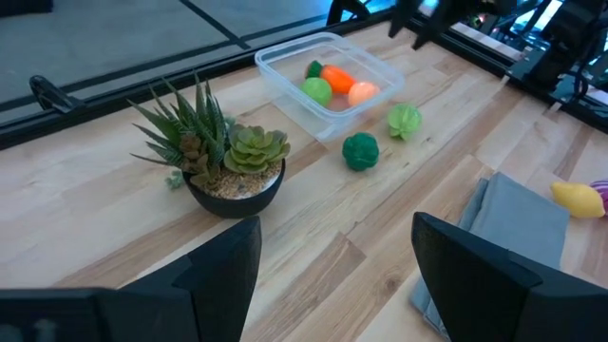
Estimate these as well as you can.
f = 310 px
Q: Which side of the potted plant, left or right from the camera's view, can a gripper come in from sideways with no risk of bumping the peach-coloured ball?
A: left
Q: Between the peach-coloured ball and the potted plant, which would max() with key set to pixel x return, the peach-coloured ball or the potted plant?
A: the peach-coloured ball
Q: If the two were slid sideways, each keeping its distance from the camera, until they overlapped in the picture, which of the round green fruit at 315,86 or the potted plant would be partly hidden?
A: the round green fruit
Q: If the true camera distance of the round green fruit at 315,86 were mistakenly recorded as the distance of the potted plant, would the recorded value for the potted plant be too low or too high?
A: too high
